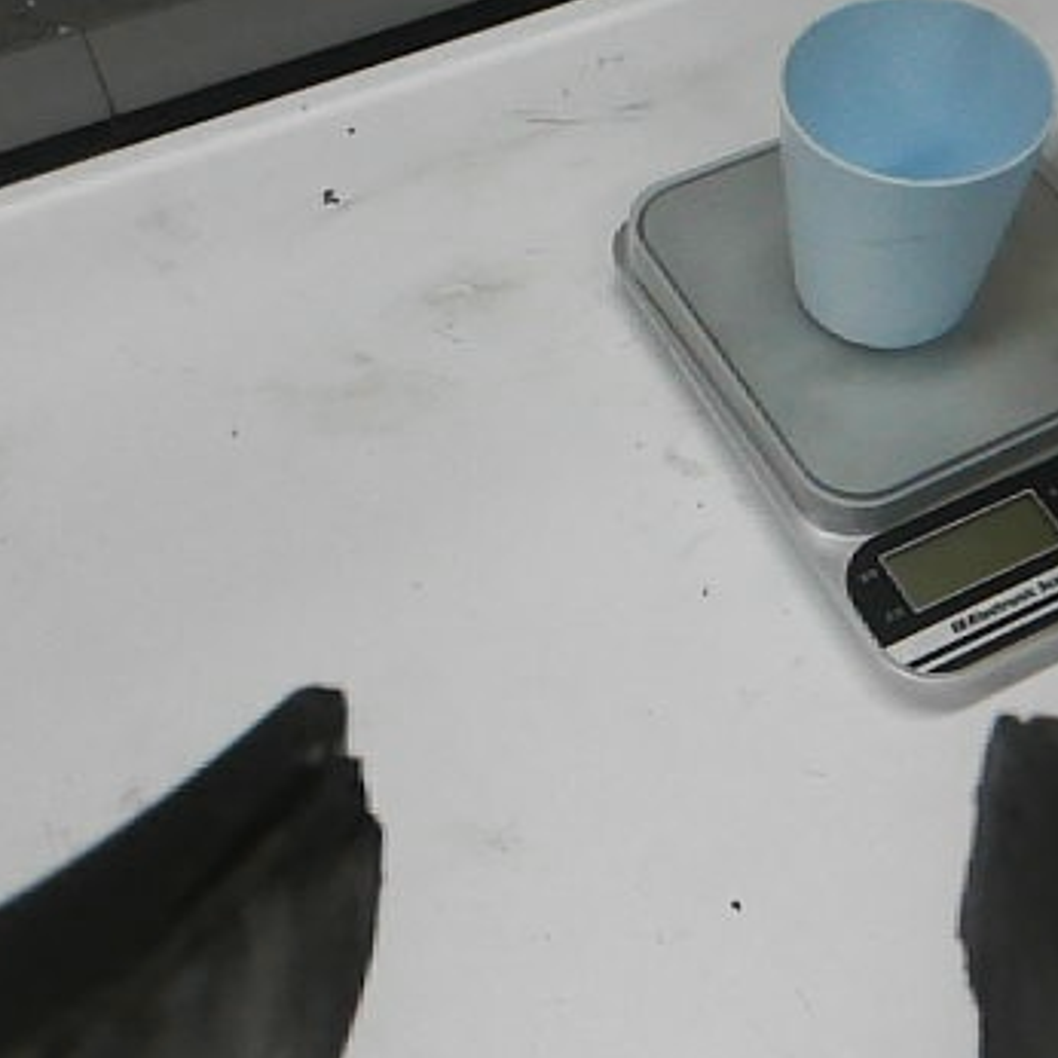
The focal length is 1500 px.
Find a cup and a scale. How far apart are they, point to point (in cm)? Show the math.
Cup: at (918, 99), depth: about 44.8 cm
Scale: at (998, 490), depth: about 44.9 cm
Gap in the image plane: about 11.9 cm
Depth gap = 44.9 - 44.8 = 0.1 cm
Total distance = sqrt(gap in the image plane^2 + depth gap^2) = sqrt(11.9^2 + 0.1^2) = 11.9 cm
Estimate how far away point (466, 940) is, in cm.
39.2
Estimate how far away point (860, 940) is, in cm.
39.2
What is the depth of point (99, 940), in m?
0.078
